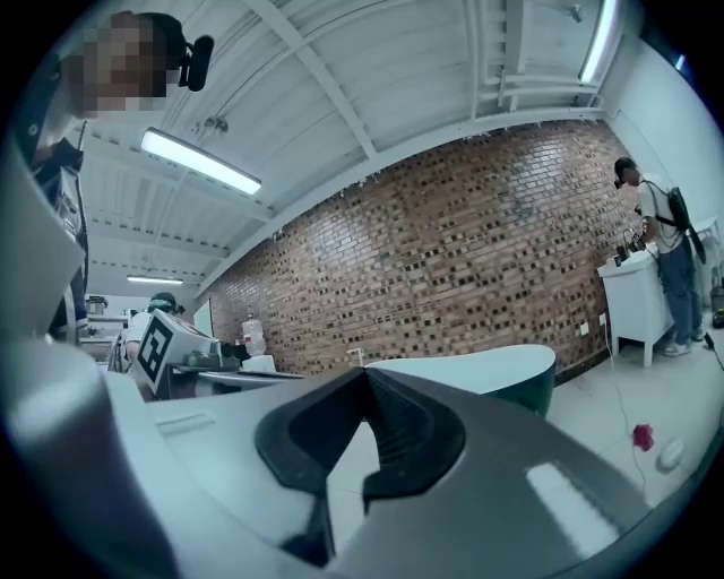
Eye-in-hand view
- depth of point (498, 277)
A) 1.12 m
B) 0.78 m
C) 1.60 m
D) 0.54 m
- A)
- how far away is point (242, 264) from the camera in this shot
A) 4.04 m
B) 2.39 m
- B)
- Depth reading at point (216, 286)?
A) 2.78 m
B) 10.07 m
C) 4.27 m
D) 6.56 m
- A)
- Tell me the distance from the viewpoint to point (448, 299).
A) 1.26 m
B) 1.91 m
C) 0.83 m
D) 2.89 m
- A)
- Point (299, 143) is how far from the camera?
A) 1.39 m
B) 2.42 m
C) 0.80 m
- A)
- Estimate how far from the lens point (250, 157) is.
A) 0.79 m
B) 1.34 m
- B)
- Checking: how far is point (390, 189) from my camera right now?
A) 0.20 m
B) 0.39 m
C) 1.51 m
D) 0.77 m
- C)
